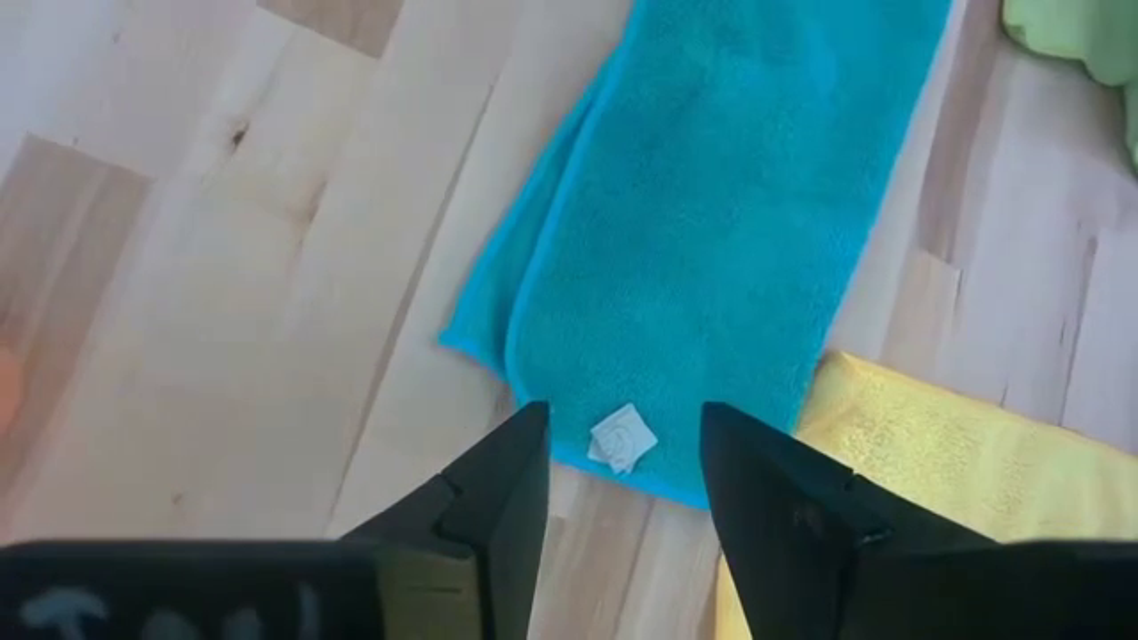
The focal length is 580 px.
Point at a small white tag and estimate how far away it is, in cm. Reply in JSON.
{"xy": [619, 438], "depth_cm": 23.4}
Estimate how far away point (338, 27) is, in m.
0.219
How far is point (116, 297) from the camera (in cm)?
19.4
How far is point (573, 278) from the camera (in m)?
0.237
